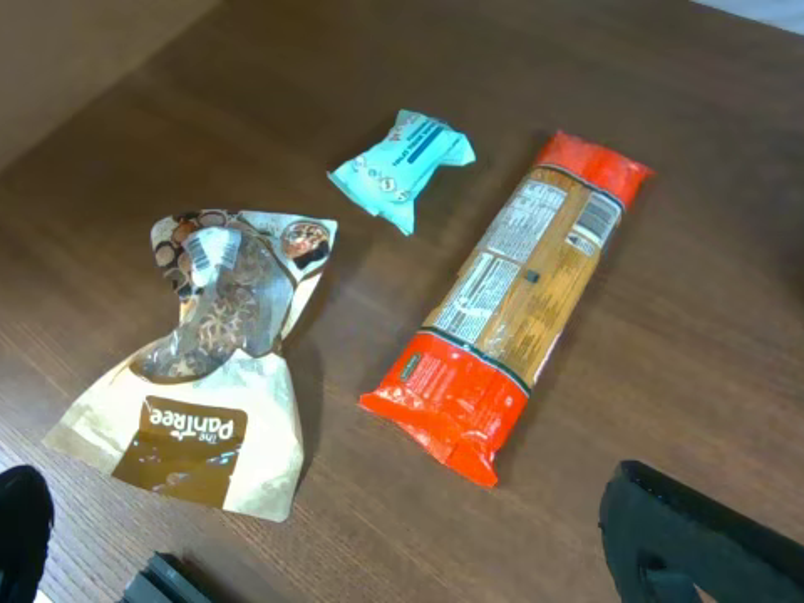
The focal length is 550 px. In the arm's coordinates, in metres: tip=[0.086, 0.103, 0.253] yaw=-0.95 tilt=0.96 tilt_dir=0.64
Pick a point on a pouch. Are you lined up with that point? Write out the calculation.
Pouch: pixel (215, 377)
Where the gripper would land if lowered vertically: (349, 571)
Offset right in the picture ≈ -0.089 m
Offset up in the picture ≈ 0.113 m
Picture right, in the arm's axes = (cos(yaw), sin(yaw)) = (cos(-0.95), sin(-0.95)) = (0.582, -0.813)
Picture up, in the arm's axes = (-sin(yaw), cos(yaw)) = (0.813, 0.582)
Move = offset right * picture right + offset up * picture up = -0.089 * (0.582, -0.813) + 0.113 * (0.813, 0.582) = (0.040, 0.138) m
Goal = tip + move = (0.086, 0.103) + (0.040, 0.138) = (0.126, 0.241) m
Distance to move = sqrt(0.040^2 + 0.138^2) = 0.144 m
Lined up (within 0.02 m)? 0.144 >= 0.02, so no
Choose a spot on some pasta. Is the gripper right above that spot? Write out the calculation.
Pasta: pixel (516, 302)
Where the gripper would land if lowered vertically: (349, 571)
Offset right in the picture ≈ 0.116 m
Offset up in the picture ≈ 0.169 m
Picture right, in the arm's axes = (cos(yaw), sin(yaw)) = (cos(-0.95), sin(-0.95)) = (0.582, -0.813)
Picture up, in the arm's axes = (-sin(yaw), cos(yaw)) = (0.813, 0.582)
Move = offset right * picture right + offset up * picture up = 0.116 * (0.582, -0.813) + 0.169 * (0.813, 0.582) = (0.205, 0.004) m
Goal = tip + move = (0.086, 0.103) + (0.205, 0.004) = (0.291, 0.107) m
Distance to move = sqrt(0.205^2 + 0.004^2) = 0.205 m
Lined up (within 0.02 m)? 0.205 >= 0.02, so no
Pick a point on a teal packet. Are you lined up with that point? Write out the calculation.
Teal packet: pixel (402, 164)
Where the gripper would land if lowered vertically: (349, 571)
Offset right in the picture ≈ 0.040 m
Offset up in the picture ≈ 0.287 m
Picture right, in the arm's axes = (cos(yaw), sin(yaw)) = (cos(-0.95), sin(-0.95)) = (0.582, -0.813)
Picture up, in the arm's axes = (-sin(yaw), cos(yaw)) = (0.813, 0.582)
Move = offset right * picture right + offset up * picture up = 0.040 * (0.582, -0.813) + 0.287 * (0.813, 0.582) = (0.257, 0.135) m
Goal = tip + move = (0.086, 0.103) + (0.257, 0.135) = (0.343, 0.238) m
Distance to move = sqrt(0.257^2 + 0.135^2) = 0.290 m
Lined up (within 0.02 m)? 0.290 >= 0.02, so no
